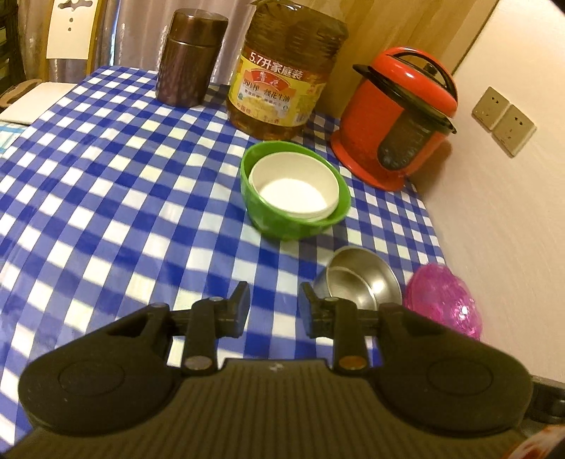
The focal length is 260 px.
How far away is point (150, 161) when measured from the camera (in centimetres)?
36.0

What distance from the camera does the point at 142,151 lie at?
36.7 centimetres

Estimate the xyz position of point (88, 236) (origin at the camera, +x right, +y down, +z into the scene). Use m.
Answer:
(-0.221, 0.016, 0.255)

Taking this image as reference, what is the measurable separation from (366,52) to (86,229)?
0.644 meters

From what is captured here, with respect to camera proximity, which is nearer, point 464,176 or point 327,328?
point 327,328

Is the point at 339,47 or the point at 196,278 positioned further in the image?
the point at 339,47

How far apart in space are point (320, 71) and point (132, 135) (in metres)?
0.334

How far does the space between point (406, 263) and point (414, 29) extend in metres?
0.533

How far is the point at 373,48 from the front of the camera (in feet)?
1.580

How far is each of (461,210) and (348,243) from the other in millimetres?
296

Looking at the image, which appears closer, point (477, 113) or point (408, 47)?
point (408, 47)

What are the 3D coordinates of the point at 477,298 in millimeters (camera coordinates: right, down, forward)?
(379, 141, 371)

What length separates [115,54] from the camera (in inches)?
43.86

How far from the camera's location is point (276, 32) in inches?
13.07

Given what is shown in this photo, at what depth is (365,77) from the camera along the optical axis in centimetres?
42.8

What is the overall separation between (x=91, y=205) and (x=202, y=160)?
0.617 ft

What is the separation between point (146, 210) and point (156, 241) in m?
0.050

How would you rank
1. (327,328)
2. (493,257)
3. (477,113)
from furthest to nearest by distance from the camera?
(477,113) → (493,257) → (327,328)

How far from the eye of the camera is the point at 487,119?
396 mm

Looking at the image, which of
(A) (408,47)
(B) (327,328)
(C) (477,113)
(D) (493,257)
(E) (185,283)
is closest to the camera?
(B) (327,328)

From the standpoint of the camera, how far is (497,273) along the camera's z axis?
0.341 meters

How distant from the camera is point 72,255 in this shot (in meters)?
0.233

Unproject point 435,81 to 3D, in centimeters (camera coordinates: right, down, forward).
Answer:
(31.3, -27.7, 38.8)
